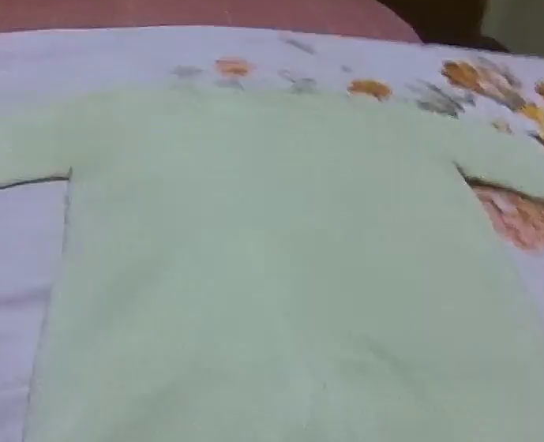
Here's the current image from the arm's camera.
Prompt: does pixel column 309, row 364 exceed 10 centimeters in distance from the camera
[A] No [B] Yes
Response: B

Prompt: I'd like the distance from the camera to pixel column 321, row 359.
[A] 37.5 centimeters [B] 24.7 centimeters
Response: A

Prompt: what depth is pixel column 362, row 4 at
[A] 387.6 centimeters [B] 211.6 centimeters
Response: B

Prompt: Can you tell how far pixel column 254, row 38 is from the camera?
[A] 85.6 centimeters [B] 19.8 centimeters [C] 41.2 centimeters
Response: A

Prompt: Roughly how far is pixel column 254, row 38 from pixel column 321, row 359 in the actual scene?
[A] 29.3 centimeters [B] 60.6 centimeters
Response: B

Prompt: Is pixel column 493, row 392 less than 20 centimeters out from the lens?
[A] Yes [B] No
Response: B

